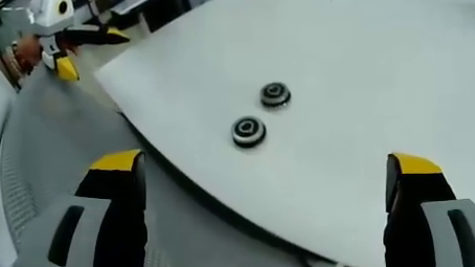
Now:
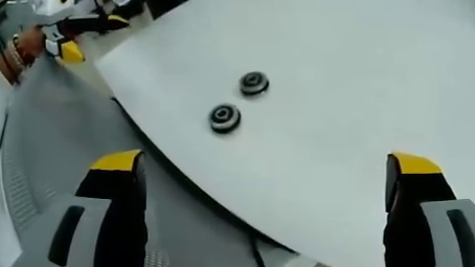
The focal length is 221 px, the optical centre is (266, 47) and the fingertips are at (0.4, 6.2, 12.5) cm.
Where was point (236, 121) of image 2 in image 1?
[262, 135]
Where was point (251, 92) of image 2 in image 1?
[273, 104]
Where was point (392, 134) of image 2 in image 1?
[401, 139]
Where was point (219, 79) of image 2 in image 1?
[231, 91]
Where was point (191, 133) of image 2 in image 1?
[211, 148]
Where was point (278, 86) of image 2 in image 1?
[296, 96]
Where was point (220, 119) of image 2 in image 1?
[244, 133]
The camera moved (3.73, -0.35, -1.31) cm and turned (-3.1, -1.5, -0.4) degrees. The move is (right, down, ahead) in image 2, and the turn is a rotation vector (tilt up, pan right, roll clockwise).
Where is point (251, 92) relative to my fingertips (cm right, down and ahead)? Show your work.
Same point in image 1: (273, 104)
Lens distortion: small
Without the rotation = (273, 104) rotated by (3.1, 1.5, 0.4) degrees = (278, 92)
Parallax in x = 278 - 251 = 27 px
Pixels from centre = 278 - 266 = 12 px
Depth = (focal length * move right - pixels from centre * move ahead) / parallax = (221 * 3.73 - 12 * (-1.31)) / 27 = (824.33 - (-15.72)) / 27 = 840.05 / 27 = 31.1 cm
Right of the camera = (x - centre x) * depth / focal length = (251 - 266) * 31.1 / 221 = -2.1 cm
Down from the camera = (y - centre y) * depth / focal length = (92 - 47) * 31.1 / 221 = 6.3 cm
Offset = (right, down, depth) - fingertips = (-2.1, 6.3, 31.1) - (0.4, 6.2, 12.5) = (-2.5, 0.1, 18.6) cm
Would the fingertips close on that exact spot? no
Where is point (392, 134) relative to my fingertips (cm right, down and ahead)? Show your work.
Same point in image 1: (401, 139)
Lens distortion: too large to triangulate
Estimated depth ≈ 22.3 cm
Right of the camera ≈ 15.4 cm
Down from the camera ≈ 10.6 cm
Offset = (right, down, depth) - fingertips = (15.4, 10.6, 22.3) - (0.4, 6.2, 12.5) = (15.0, 4.4, 9.8) cm
Would the fingertips close on that exact spot? no
